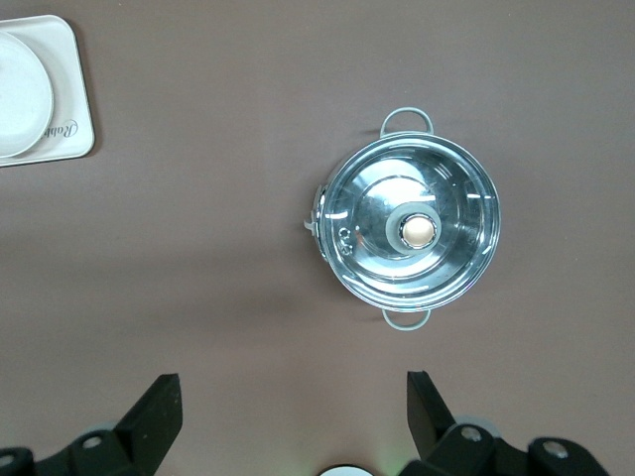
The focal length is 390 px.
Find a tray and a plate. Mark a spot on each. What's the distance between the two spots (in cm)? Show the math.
Tray: pixel (72, 133), depth ≈ 62.9 cm
Plate: pixel (17, 98), depth ≈ 62.4 cm
Gap in the image plane ≈ 10.3 cm
Depth gap = 62.9 - 62.4 = 0.5 cm
Straight-line distance = √(gap in the image plane² + depth gap²) = √(10.3² + 0.5²) = 10.3 cm
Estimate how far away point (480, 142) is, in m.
0.618
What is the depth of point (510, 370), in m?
0.673
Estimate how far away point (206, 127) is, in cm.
62.8
